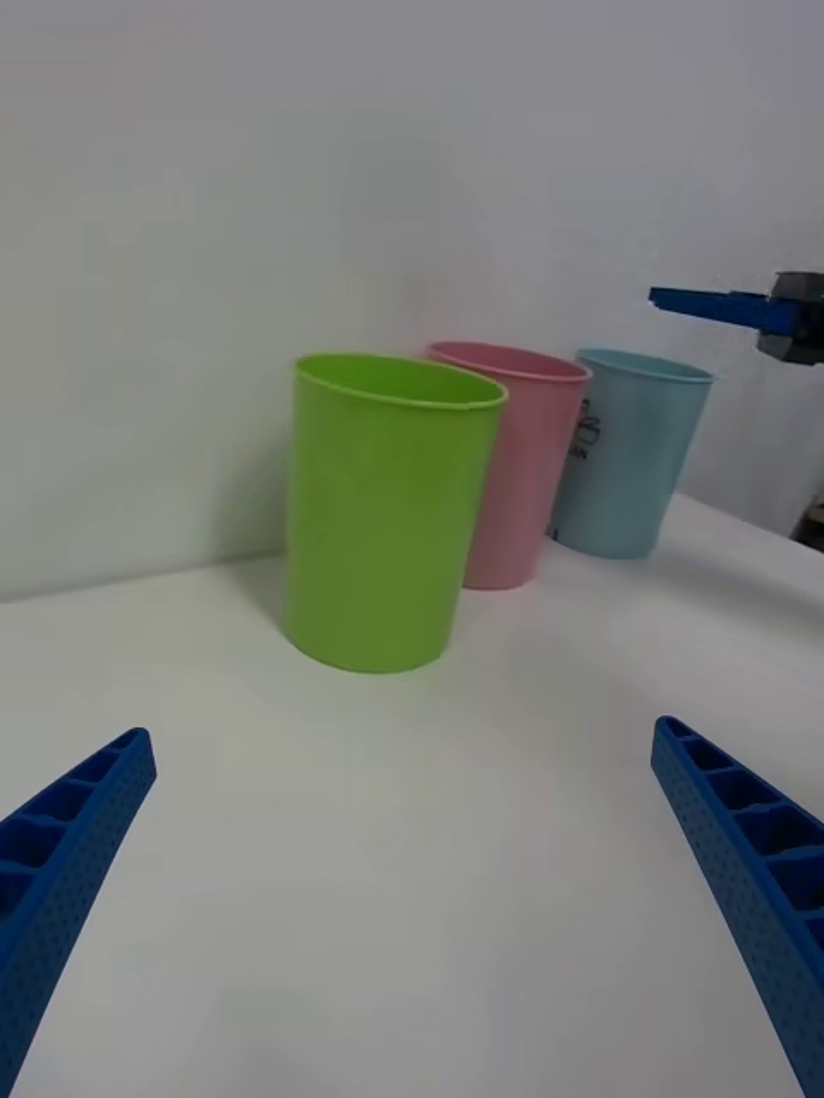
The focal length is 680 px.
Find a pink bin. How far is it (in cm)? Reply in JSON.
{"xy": [517, 465], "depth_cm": 58.2}
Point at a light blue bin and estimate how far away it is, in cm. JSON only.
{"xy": [627, 455], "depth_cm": 69.3}
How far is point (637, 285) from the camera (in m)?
0.809
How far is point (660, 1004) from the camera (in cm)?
31.1
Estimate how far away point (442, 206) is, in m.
0.607
